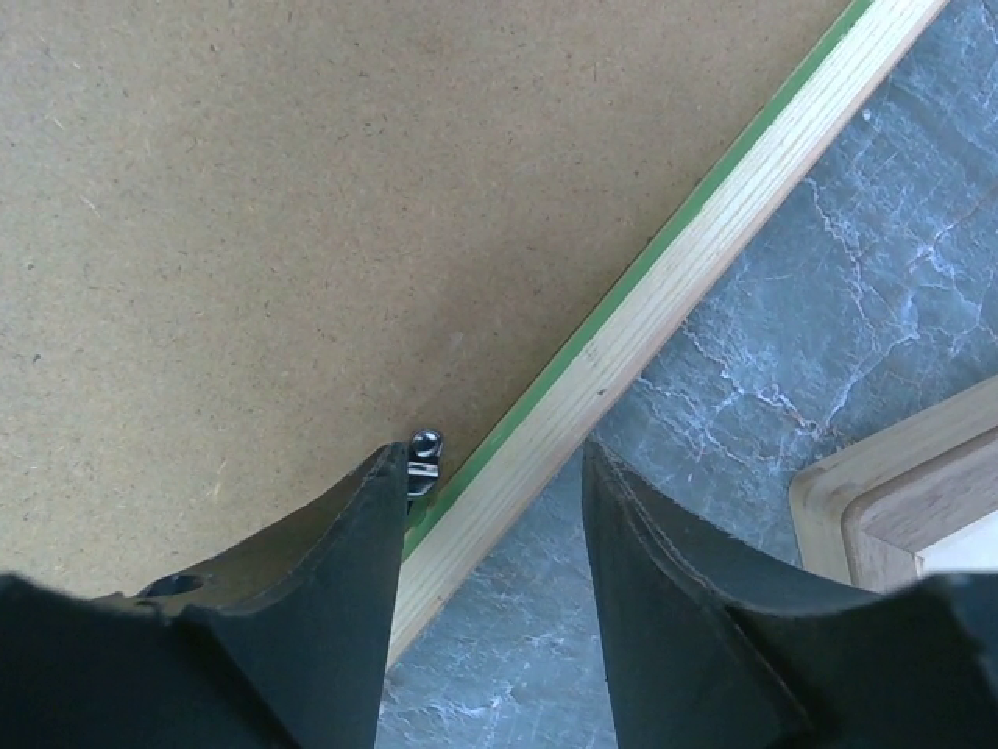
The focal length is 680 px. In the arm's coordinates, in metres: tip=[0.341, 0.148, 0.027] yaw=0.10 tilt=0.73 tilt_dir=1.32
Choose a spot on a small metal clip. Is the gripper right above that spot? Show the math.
Small metal clip: pixel (426, 443)
Where the gripper would land: (485, 445)
Error right in the image ~ -0.012 m
Error up in the image ~ -0.001 m
Image right, in the arm's axes = (cos(yaw), sin(yaw)) = (cos(0.10), sin(0.10)) = (0.995, 0.100)
Image up, in the arm's axes = (-sin(yaw), cos(yaw)) = (-0.100, 0.995)
Move = error right * image right + error up * image up = -0.012 * (0.995, 0.100) + (-0.001) * (-0.100, 0.995) = (-0.012, -0.002) m
Goal = tip + move = (0.341, 0.148) + (-0.012, -0.002) = (0.329, 0.146) m
Distance to move = sqrt((-0.012)**2 + (-0.002)**2) = 0.012 m
Lined up (within 0.02 m)? 0.012 < 0.02, so yes
